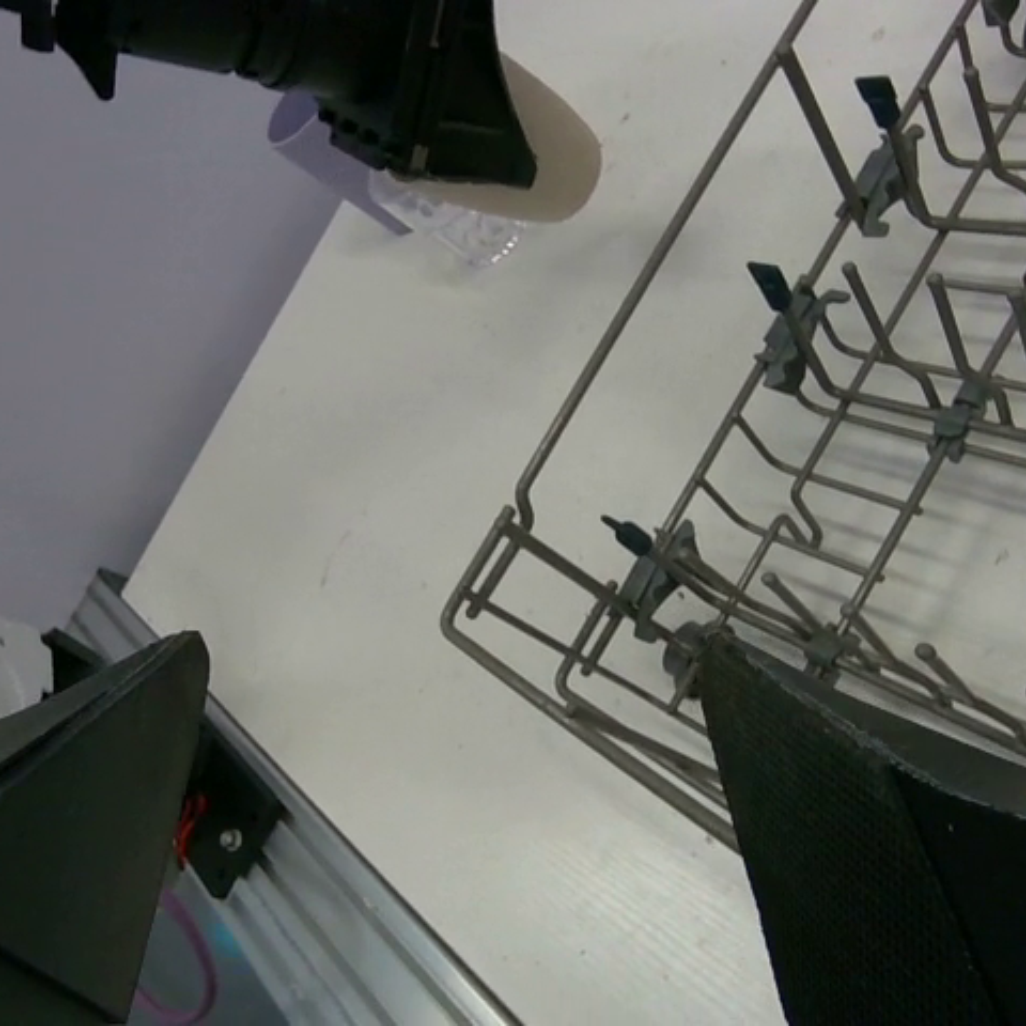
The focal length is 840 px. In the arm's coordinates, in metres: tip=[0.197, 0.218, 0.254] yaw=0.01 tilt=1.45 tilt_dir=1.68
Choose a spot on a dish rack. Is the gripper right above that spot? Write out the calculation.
Dish rack: at (920, 390)
Spot straight below the gripper: (870, 832)
Offset right in the image ≈ 0.065 m
Offset up in the image ≈ 0.179 m
Image right, in the arm's axes = (cos(yaw), sin(yaw)) = (cos(0.01), sin(0.01)) = (1.000, 0.010)
Image up, in the arm's axes = (-sin(yaw), cos(yaw)) = (-0.010, 1.000)
Move = offset right × image right + offset up × image up = 0.065 × (1.000, 0.010) + 0.179 × (-0.010, 1.000) = (0.063, 0.180) m
Target = tip + move = (0.197, 0.218) + (0.063, 0.180) = (0.260, 0.398) m
Distance to move = √(0.063² + 0.180²) = 0.191 m
Lined up (within 0.02 m)? 0.191 ≥ 0.02, so no
